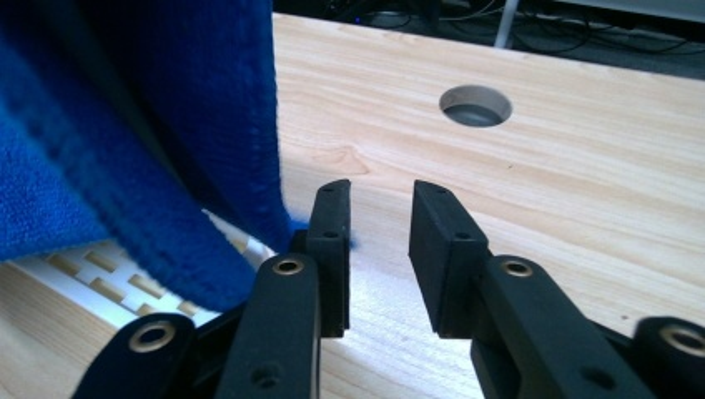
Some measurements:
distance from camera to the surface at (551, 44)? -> approx. 1.495 m
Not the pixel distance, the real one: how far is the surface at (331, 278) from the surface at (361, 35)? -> approx. 0.305 m
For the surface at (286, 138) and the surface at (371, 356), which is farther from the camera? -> the surface at (286, 138)
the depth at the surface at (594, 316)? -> approx. 0.156 m
